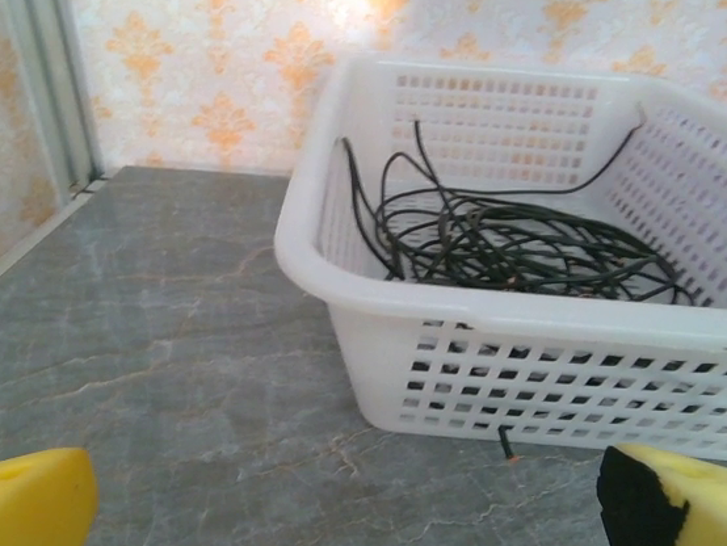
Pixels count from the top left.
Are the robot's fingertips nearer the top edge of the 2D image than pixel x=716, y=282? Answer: No.
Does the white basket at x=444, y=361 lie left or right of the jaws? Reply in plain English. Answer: In this image, the white basket sits on the gripper's right.
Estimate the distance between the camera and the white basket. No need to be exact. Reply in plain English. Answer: The estimated depth of the white basket from the camera is 7 inches.
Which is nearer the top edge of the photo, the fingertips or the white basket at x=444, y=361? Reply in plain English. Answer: The white basket at x=444, y=361 is closer to the top edge than the fingertips.
